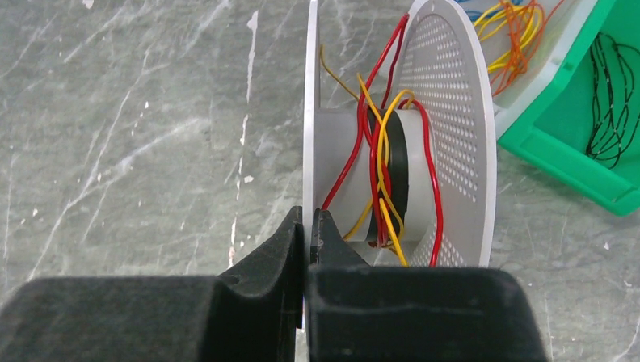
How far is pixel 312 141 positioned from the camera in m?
0.12

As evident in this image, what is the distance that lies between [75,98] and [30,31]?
93 mm

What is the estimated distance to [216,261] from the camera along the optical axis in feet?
1.06

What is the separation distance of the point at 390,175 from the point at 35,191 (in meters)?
0.35

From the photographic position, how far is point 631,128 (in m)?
0.32

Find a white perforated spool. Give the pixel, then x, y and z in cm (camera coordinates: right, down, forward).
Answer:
[450, 105], at (6.0, -3.5, 15.8)

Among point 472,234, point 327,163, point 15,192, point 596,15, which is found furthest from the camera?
point 15,192

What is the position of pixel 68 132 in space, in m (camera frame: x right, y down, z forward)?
(-0.249, -0.048, 0.347)

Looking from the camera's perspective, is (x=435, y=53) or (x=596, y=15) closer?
(x=435, y=53)

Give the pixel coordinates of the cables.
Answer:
[379, 170]

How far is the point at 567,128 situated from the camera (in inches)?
12.84

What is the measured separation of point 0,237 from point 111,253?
10.9cm

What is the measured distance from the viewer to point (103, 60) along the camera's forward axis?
35.8 centimetres

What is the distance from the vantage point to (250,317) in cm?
4.7

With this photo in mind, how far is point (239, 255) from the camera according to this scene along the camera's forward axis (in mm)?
322

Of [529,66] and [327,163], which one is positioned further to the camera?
[529,66]

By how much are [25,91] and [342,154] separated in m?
0.36

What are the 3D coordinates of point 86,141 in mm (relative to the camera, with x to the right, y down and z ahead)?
(-230, -39, 345)

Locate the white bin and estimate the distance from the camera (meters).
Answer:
[543,77], 0.260 meters

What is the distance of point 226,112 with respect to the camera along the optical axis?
345mm
